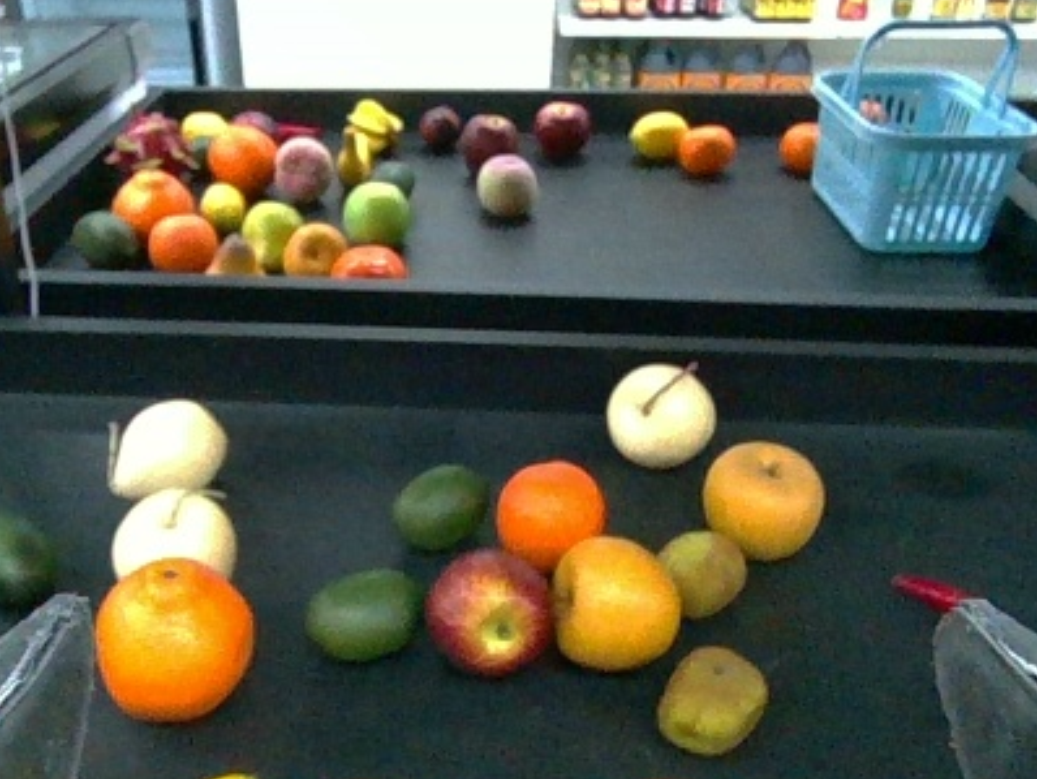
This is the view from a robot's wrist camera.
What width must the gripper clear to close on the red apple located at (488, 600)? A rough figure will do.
8 cm
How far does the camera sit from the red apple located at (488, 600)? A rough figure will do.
64 cm
